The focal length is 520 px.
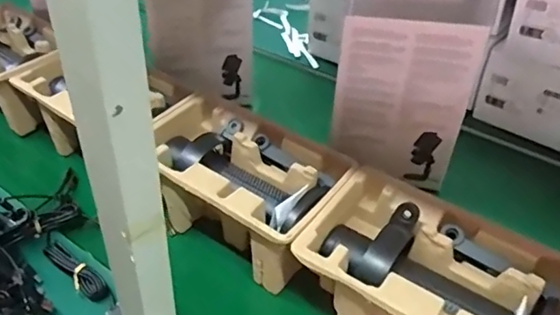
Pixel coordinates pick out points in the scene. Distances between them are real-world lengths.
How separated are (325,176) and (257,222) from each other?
0.122 meters

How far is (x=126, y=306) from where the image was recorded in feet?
1.677

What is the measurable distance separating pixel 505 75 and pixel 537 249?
0.331 m

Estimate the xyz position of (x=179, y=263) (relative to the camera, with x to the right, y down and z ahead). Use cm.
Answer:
(-12.0, 12.7, 61.4)

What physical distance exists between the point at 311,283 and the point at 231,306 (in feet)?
0.309

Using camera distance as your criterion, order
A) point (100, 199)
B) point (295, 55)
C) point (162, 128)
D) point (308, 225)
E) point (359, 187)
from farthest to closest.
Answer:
point (295, 55) > point (162, 128) > point (359, 187) > point (308, 225) > point (100, 199)

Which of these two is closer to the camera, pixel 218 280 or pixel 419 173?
pixel 218 280

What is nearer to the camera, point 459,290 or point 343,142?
point 459,290

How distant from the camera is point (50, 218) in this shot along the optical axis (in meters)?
0.595

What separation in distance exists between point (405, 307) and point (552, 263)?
0.152 meters

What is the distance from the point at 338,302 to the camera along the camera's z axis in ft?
1.650

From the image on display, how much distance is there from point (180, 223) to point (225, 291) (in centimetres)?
9.4

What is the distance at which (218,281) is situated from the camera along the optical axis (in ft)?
1.957

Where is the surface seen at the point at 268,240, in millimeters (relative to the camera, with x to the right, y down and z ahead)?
(-11, 80, 498)

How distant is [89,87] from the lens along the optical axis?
13.52 inches

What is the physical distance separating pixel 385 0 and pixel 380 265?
13.20 inches

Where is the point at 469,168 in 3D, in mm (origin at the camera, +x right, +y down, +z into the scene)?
(280, 16, 804)

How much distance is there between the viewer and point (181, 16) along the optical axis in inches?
27.43

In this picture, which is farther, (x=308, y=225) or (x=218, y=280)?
(x=218, y=280)

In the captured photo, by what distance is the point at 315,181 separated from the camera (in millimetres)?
562

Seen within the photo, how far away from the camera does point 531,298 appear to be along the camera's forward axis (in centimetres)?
46.7

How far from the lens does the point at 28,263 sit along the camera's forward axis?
541mm

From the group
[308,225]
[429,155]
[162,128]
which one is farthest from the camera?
[429,155]
